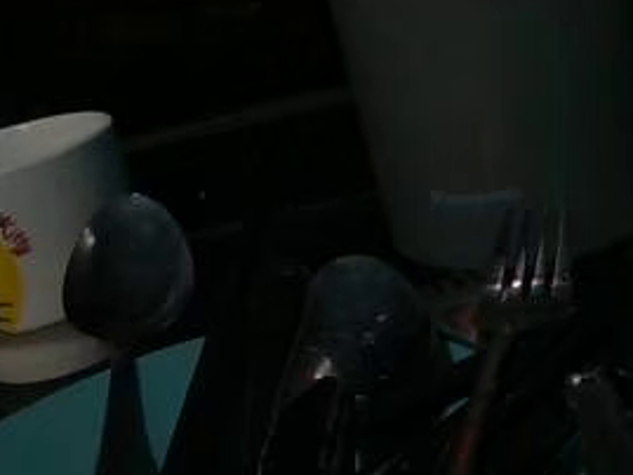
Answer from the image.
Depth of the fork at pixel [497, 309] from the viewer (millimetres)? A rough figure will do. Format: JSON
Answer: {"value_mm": 243}
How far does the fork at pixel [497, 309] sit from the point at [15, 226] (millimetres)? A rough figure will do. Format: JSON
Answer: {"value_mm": 169}
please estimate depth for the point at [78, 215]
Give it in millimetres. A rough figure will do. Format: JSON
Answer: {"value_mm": 331}
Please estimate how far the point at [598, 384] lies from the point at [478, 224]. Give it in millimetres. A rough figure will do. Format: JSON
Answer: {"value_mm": 237}
